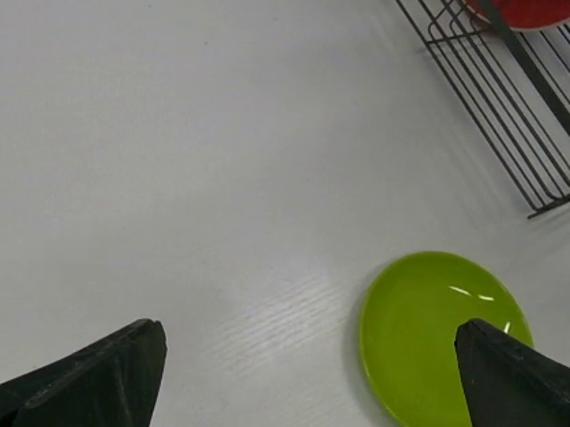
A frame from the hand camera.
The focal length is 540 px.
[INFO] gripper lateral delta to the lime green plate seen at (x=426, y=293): right by 3.2 inches
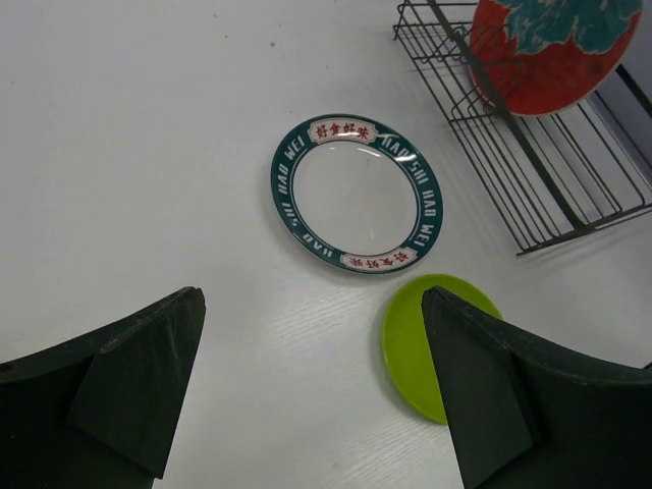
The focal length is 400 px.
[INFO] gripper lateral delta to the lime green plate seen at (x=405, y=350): right by 3.2 inches
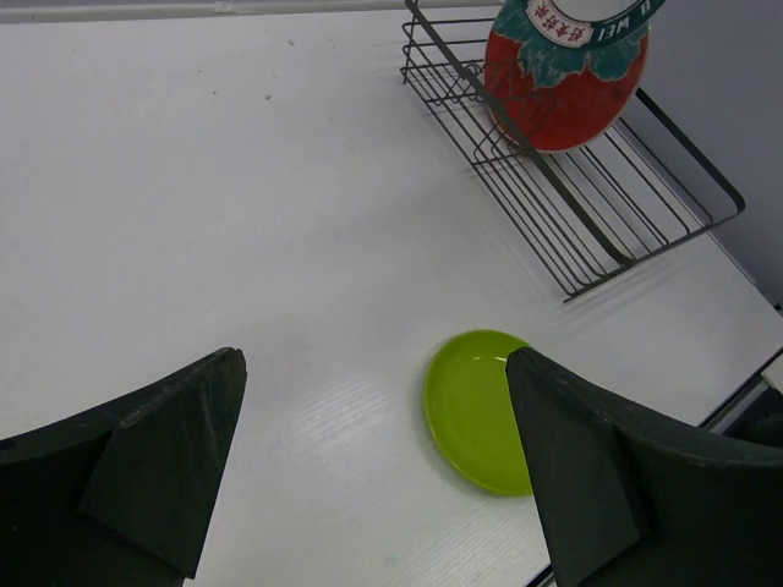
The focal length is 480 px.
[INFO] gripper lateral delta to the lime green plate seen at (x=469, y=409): right by 2.8 inches
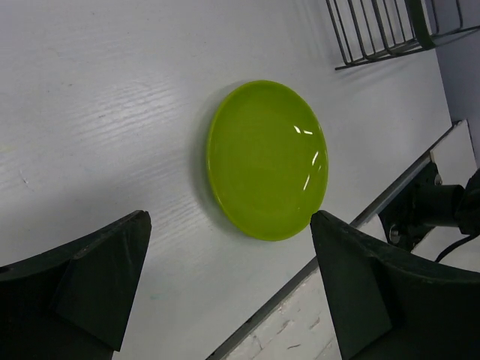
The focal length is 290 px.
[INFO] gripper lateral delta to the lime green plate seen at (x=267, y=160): right by 1.2 inches
